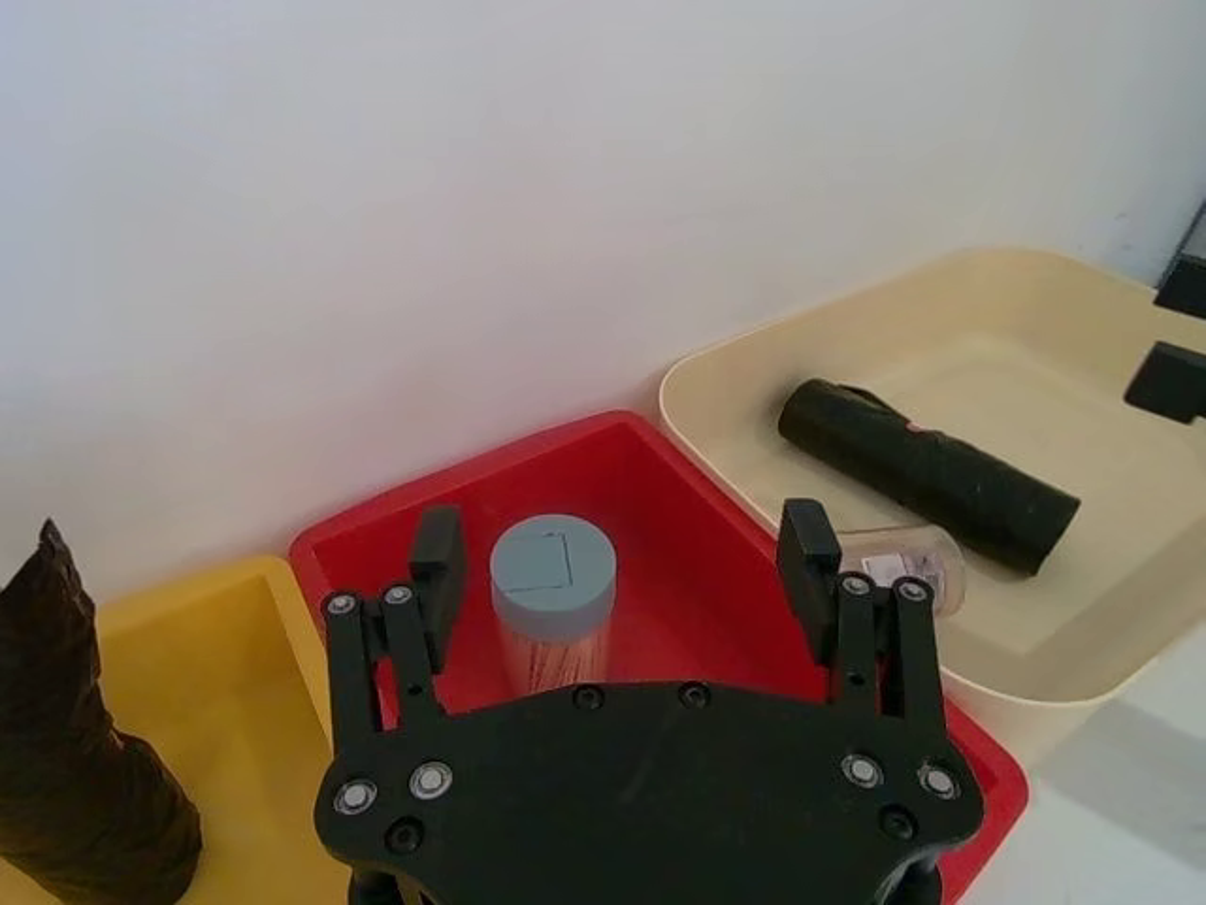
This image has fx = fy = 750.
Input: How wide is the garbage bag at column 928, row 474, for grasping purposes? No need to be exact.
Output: 49 millimetres
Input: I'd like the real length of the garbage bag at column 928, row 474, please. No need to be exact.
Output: 170 millimetres
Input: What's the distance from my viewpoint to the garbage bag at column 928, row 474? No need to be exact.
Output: 414 millimetres
